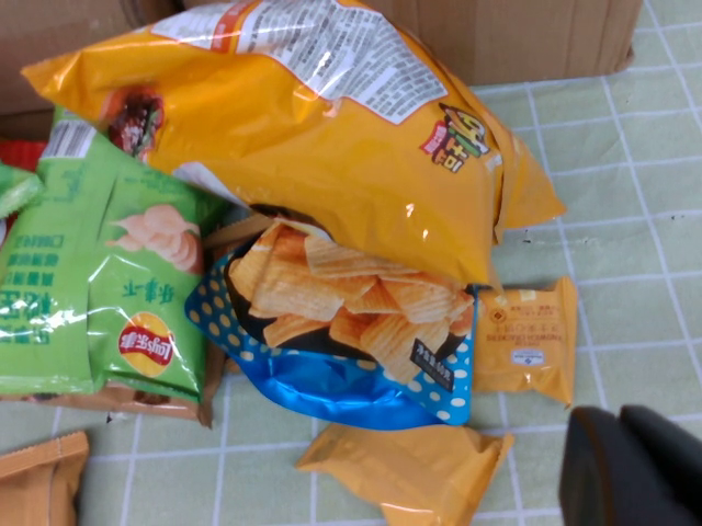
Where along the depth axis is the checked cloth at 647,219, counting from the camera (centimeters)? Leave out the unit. 37.6
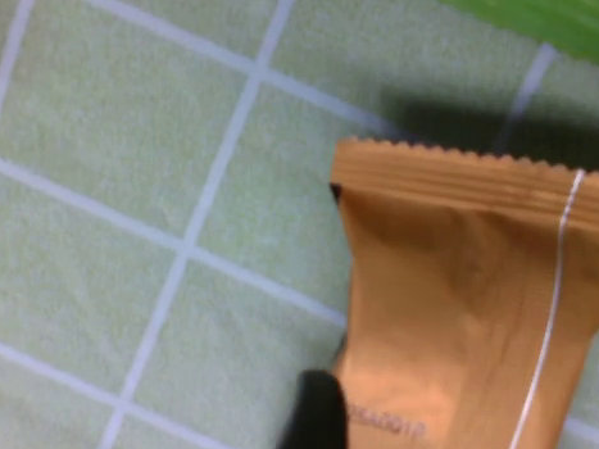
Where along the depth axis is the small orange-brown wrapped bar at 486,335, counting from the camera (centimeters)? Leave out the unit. 13.9
